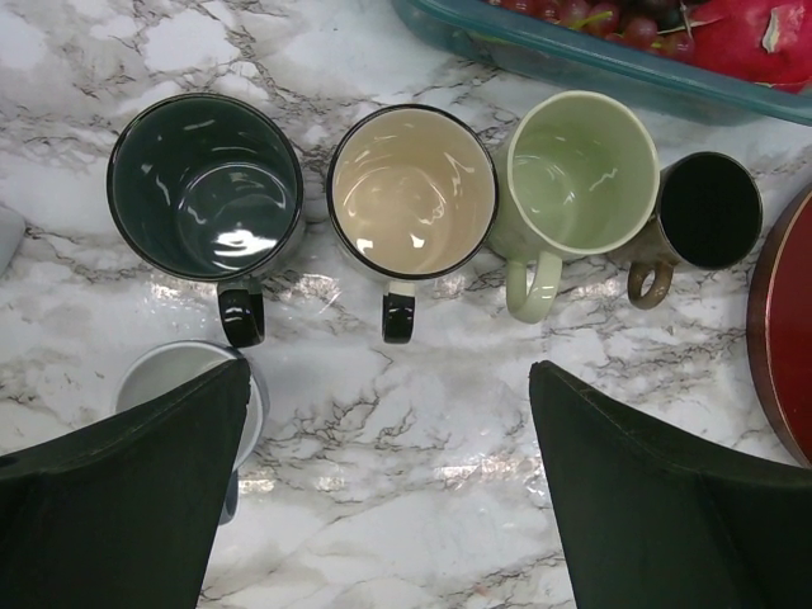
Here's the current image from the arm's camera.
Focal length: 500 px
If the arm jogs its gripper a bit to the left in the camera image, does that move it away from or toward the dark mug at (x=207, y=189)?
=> Toward
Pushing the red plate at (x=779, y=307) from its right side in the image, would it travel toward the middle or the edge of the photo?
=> The middle
